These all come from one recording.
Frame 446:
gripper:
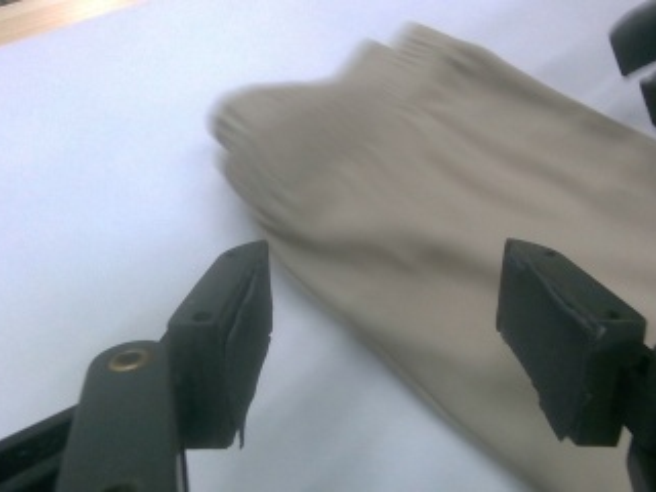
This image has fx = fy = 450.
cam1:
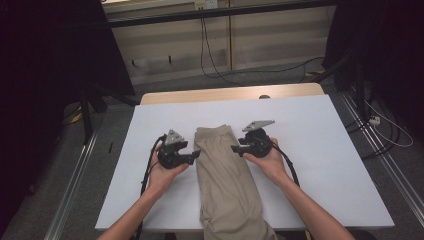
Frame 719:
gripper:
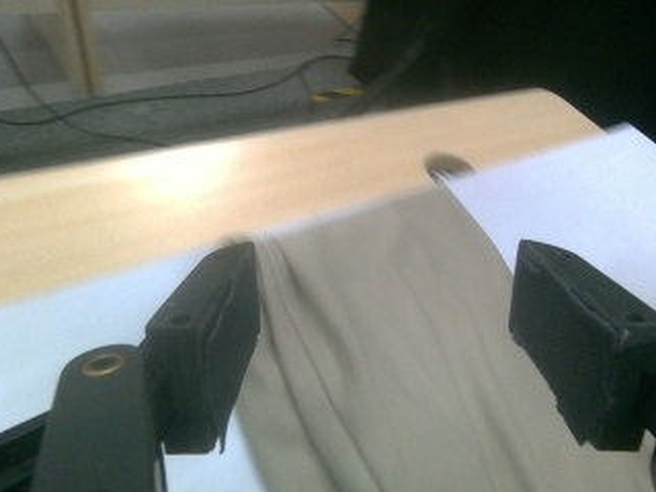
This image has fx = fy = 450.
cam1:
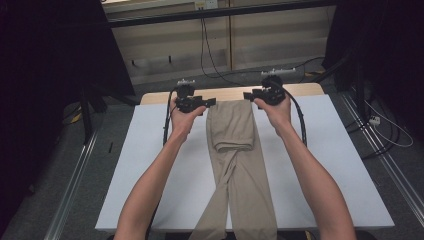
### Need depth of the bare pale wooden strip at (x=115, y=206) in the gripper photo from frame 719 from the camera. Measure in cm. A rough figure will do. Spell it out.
twenty-seven centimetres

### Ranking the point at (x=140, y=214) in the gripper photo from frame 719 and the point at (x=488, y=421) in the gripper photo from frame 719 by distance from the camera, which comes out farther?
the point at (x=140, y=214) in the gripper photo from frame 719

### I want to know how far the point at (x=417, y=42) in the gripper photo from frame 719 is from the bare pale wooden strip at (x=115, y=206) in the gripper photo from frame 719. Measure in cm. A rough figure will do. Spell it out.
one hundred twenty-eight centimetres

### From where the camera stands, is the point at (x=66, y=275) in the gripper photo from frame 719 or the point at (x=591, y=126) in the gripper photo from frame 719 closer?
the point at (x=66, y=275) in the gripper photo from frame 719

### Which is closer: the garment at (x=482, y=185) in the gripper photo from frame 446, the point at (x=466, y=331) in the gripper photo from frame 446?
the point at (x=466, y=331) in the gripper photo from frame 446

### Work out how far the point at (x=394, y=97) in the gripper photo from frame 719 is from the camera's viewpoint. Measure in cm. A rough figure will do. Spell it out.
one hundred forty-eight centimetres

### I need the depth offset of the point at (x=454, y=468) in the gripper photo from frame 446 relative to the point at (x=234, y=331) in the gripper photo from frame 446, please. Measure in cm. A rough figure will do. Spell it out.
five centimetres

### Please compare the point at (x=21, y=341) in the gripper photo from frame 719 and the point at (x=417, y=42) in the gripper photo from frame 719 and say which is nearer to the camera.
the point at (x=21, y=341) in the gripper photo from frame 719

